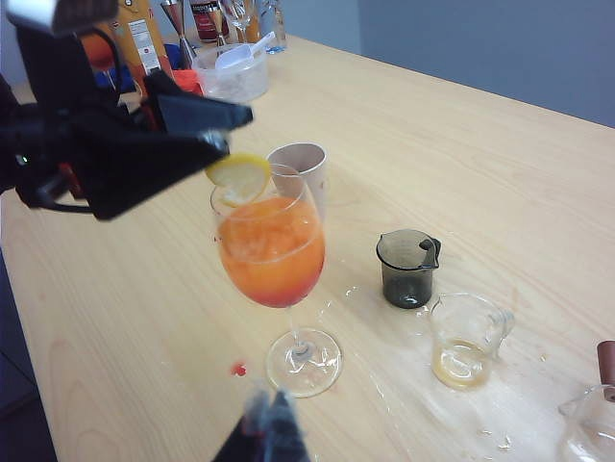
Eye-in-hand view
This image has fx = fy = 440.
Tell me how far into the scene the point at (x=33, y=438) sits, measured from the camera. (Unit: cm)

116.3 cm

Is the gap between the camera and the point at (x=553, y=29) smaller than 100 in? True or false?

true

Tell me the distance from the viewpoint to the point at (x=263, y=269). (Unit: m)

0.293 m

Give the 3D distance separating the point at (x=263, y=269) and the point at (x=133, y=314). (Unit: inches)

10.9 in

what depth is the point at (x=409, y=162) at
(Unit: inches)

25.8 in

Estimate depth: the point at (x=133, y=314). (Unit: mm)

499 mm

